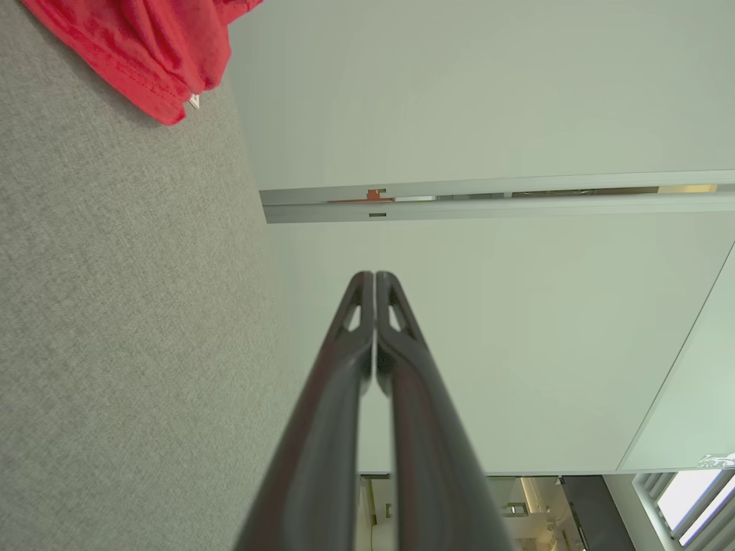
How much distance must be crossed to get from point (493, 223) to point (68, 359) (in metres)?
0.723

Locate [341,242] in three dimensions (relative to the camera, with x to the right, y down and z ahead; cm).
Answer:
(-5.5, -7.3, 80.1)

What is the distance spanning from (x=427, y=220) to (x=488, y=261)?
0.165 m

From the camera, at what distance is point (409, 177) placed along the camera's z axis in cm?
70.9

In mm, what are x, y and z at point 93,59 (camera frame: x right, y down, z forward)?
(-127, -101, 163)

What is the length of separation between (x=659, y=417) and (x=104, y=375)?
1.351 meters

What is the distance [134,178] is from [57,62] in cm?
6.4

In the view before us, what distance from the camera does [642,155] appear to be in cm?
65.0

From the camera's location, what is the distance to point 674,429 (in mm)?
1089

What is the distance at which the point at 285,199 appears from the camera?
29.63 inches

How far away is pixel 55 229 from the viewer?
156 millimetres

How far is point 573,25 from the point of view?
0.546 metres

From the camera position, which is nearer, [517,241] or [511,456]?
[517,241]

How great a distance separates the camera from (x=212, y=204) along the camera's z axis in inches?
11.50

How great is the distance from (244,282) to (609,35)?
646 millimetres

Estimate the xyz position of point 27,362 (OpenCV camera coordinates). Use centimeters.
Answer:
(-13.7, 3.5, 14.5)

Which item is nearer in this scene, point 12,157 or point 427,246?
point 12,157

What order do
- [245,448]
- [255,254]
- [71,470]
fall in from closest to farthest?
[71,470] → [245,448] → [255,254]

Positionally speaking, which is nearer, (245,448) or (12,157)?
(12,157)

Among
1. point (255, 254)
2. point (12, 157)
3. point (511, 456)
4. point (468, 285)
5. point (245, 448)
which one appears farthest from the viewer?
point (511, 456)

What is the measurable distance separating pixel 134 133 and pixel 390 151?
0.532 m

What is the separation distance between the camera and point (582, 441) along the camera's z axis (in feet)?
3.780

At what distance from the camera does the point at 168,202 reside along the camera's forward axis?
234mm
